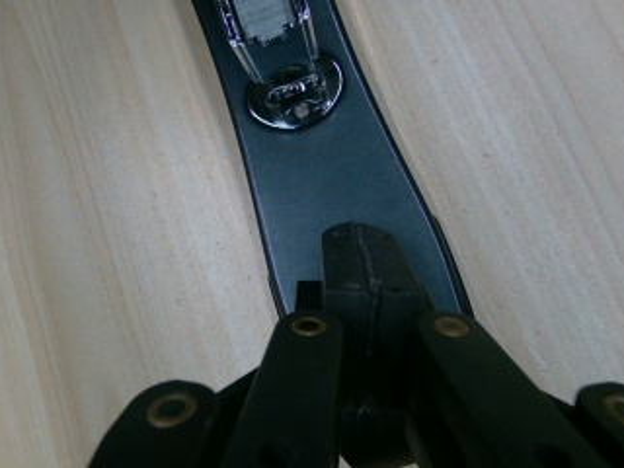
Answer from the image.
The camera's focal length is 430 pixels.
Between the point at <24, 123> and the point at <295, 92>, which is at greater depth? The point at <24, 123>.
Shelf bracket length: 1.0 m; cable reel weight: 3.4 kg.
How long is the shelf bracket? The shelf bracket is 1.0 m long.
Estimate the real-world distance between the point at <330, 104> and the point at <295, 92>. 1.1 centimetres.
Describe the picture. A black gripper reaches over a long, dark object with a shiny metal fitting, lying on a pale wood-grain surface.
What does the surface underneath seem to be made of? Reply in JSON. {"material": "wood"}
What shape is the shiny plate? The shiny plate looks round.
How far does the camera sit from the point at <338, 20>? 12.4 centimetres.
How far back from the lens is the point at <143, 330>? 13.5 centimetres.
